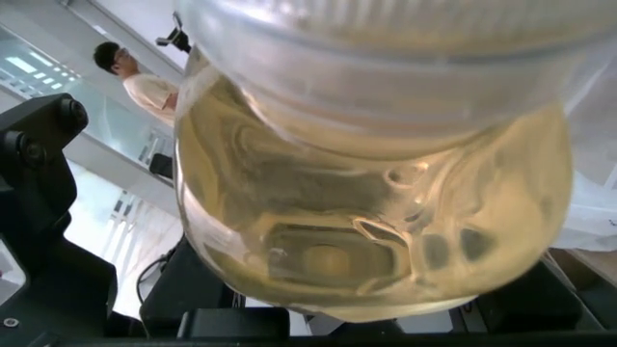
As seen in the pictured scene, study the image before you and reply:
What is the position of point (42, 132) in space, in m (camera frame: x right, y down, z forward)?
(-0.182, -0.027, 0.211)

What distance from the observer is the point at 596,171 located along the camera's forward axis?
18.93 inches

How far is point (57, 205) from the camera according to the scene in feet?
0.738

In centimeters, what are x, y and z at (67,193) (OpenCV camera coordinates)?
(-18.1, 1.6, 23.2)

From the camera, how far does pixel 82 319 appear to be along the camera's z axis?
9.48 inches

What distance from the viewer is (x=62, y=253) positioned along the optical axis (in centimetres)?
23.6

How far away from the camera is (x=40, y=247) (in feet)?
0.723

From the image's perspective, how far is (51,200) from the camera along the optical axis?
220mm

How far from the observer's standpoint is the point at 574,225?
0.389m

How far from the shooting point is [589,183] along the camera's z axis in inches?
18.73

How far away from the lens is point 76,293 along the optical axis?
0.787ft
